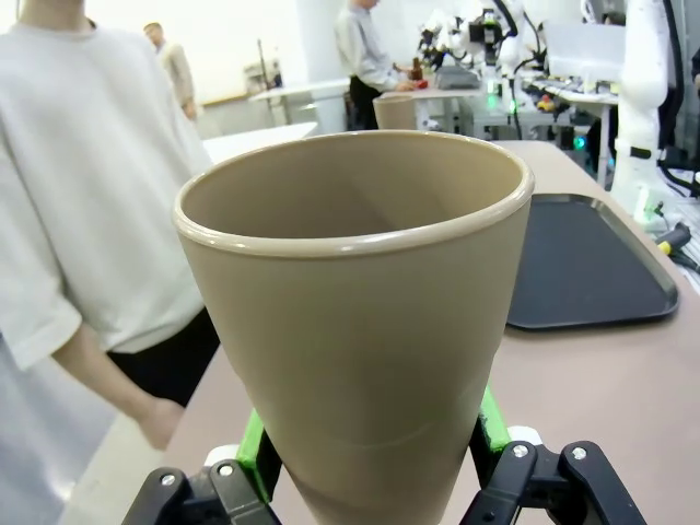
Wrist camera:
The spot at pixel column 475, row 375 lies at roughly 3.4in from the camera.
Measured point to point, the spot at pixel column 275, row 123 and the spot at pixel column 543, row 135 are 99.8in apart.
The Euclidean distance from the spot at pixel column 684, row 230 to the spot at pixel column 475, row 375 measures 36.7in.
